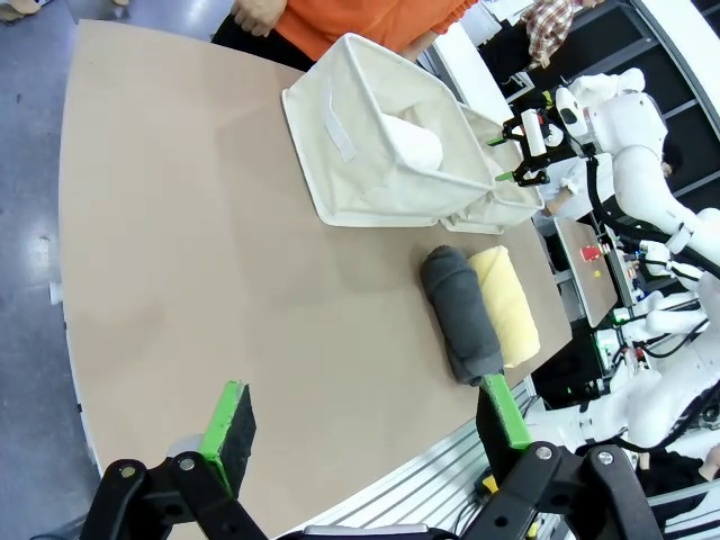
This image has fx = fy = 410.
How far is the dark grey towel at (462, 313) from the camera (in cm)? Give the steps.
Physical span ≈ 6.9 cm
Edges: (439, 322), (483, 307)
Span in the image = sqrt((483 - 439)^2 + (322 - 307)^2) = 46 px
Distance = focal length * physical span / span in the image = 410 * 6.9 / 46 = 61.5 cm
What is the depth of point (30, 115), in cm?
92.8
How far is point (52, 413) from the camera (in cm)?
78.8
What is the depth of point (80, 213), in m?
0.29
